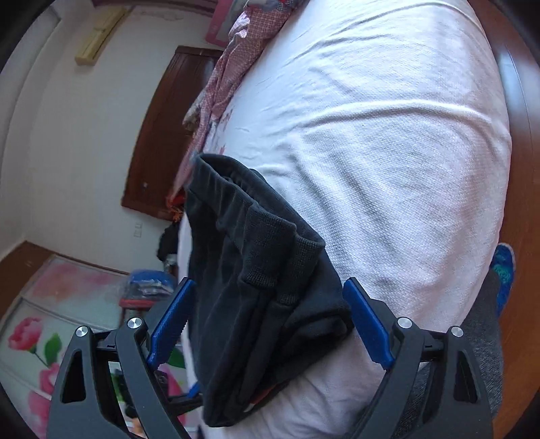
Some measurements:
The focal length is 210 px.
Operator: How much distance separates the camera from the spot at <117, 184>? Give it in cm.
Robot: ~160.6cm.
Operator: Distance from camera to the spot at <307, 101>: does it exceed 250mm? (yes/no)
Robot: No.
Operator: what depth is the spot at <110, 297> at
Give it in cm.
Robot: ~110.6cm.
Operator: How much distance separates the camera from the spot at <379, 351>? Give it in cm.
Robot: ~6.2cm.
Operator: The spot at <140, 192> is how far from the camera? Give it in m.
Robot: ~1.706m.
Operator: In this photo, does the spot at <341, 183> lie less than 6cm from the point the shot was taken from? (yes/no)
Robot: No.
